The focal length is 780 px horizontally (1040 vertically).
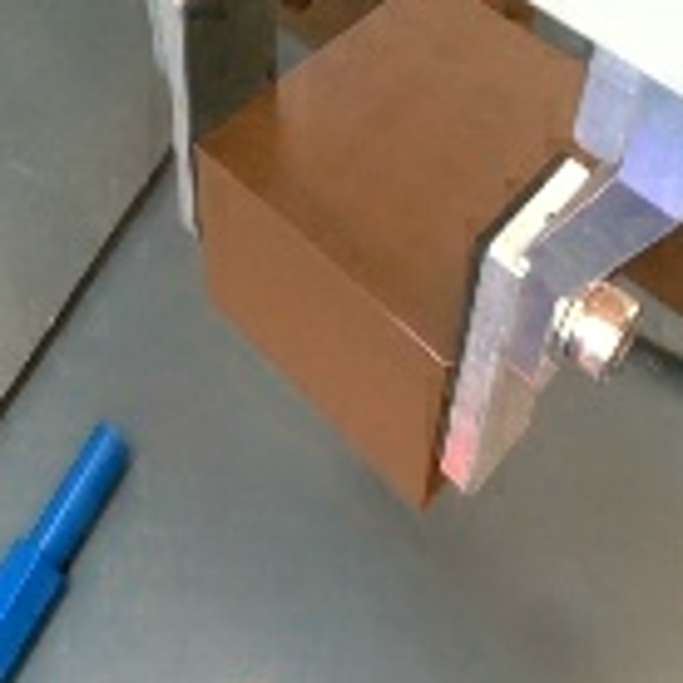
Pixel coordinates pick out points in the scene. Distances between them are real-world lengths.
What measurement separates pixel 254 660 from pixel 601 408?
0.15m

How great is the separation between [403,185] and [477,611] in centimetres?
15.0

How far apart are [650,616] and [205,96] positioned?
0.20 m

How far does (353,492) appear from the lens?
0.960ft

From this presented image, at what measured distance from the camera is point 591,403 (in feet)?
0.98

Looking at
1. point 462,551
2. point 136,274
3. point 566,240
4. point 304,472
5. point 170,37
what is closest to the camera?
point 566,240

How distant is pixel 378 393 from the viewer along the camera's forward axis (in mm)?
144

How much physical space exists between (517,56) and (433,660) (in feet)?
0.50

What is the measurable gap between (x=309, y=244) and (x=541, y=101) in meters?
0.06

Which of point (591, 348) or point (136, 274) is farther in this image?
point (136, 274)

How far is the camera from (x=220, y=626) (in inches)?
10.80

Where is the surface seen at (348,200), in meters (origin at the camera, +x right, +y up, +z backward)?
(0.001, 0.020, -0.153)

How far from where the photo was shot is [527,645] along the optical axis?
26.1cm

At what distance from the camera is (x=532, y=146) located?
167mm

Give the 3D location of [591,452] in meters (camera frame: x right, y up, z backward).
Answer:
(0.092, -0.031, -0.290)

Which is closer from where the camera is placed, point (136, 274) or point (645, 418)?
point (645, 418)

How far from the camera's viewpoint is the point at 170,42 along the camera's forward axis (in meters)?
0.16

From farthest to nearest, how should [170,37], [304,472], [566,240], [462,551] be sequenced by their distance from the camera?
[304,472] > [462,551] > [170,37] > [566,240]

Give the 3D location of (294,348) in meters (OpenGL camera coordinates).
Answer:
(-0.010, -0.001, -0.160)

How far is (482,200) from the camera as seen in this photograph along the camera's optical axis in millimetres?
157

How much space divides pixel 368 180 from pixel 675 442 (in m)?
0.18

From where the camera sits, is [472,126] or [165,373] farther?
[165,373]

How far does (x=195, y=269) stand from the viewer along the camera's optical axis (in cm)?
34.8
